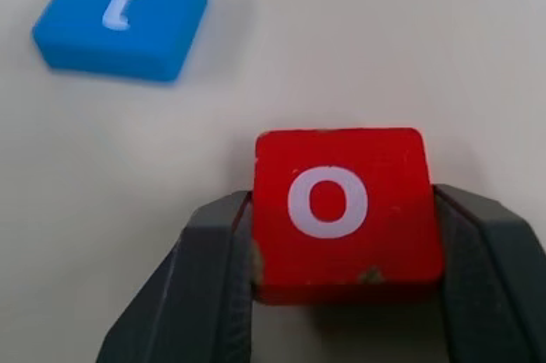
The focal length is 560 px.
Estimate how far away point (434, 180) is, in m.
0.115
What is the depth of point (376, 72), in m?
0.127
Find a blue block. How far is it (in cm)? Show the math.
Position in the image: (122, 17)
Opposite edges: (46, 8), (197, 26)
Apparent size = sqrt((197 - 46)^2 + (26 - 8)^2) = 152 px
Physical size: about 3.2 cm
Distance from the camera = focal length * physical size / apparent size = 560 * 3.2 / 152 = 11.8 cm
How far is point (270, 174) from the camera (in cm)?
9.8
